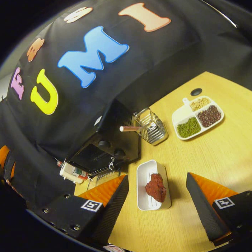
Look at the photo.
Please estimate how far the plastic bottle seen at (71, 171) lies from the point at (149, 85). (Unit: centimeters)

About 66.8 centimeters

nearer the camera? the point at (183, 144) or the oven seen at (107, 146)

The point at (183, 144)

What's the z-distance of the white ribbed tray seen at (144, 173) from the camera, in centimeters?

About 29.5 centimeters

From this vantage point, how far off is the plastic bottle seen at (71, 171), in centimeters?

About 55.4 centimeters

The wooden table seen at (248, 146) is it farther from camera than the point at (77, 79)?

No

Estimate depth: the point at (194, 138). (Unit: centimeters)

About 26.3 centimeters

